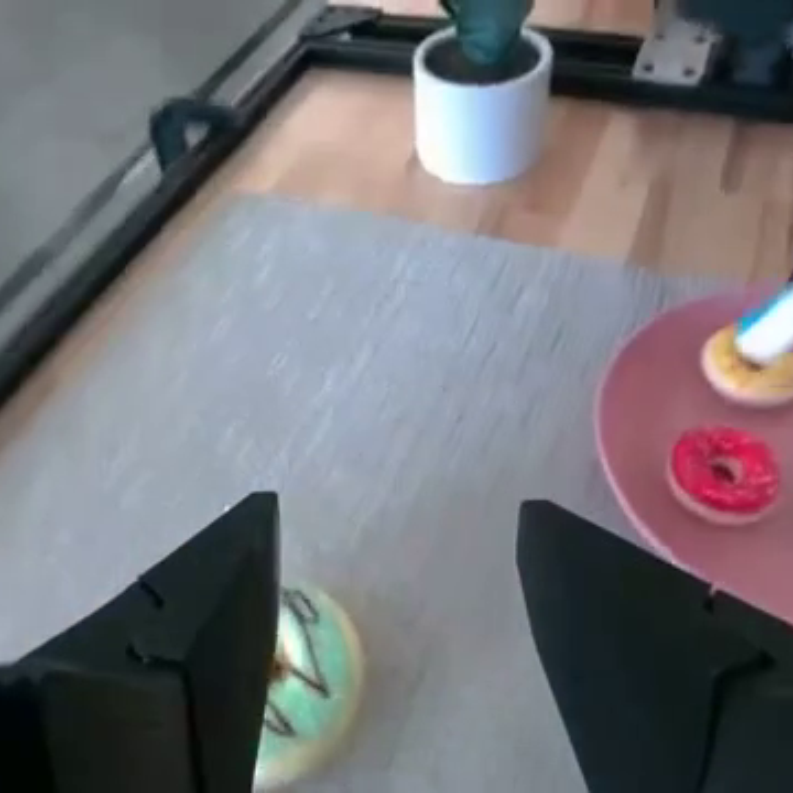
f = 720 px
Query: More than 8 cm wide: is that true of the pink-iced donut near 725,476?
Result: No
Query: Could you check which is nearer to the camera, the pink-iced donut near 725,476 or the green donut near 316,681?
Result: The green donut
